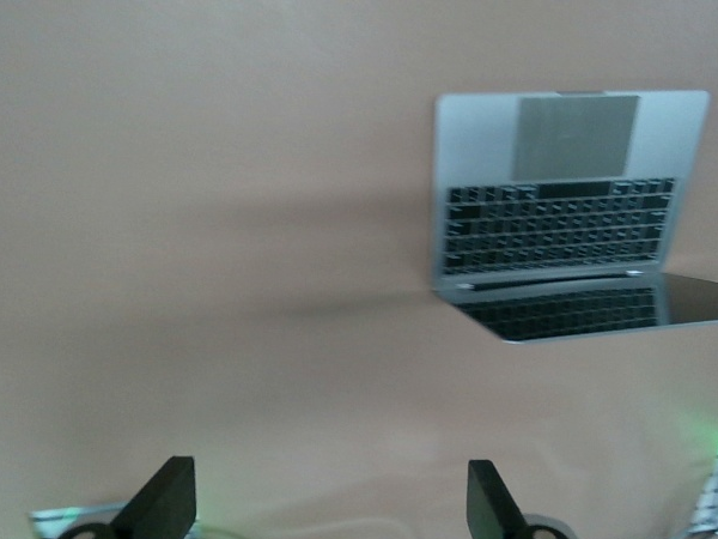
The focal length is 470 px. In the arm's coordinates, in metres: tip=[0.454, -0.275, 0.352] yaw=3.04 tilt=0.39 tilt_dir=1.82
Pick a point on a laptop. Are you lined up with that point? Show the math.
Laptop: pixel (551, 204)
Spot straight below the gripper: (302, 206)
Offset right in the picture ≈ 0.275 m
Offset up in the picture ≈ -0.013 m
Picture right, in the arm's axes = (cos(yaw), sin(yaw)) = (cos(3.04), sin(3.04)) = (-0.995, 0.101)
Picture up, in the arm's axes = (-sin(yaw), cos(yaw)) = (-0.101, -0.995)
Move = offset right × picture right + offset up × picture up = 0.275 × (-0.995, 0.101) + (-0.013) × (-0.101, -0.995) = (-0.272, 0.041) m
Target = tip + move = (0.454, -0.275) + (-0.272, 0.041) = (0.182, -0.234) m
Length of the move = √((-0.272)² + 0.041²) = 0.275 m
Lined up (within 0.02 m)? 0.275 ≥ 0.02, so no
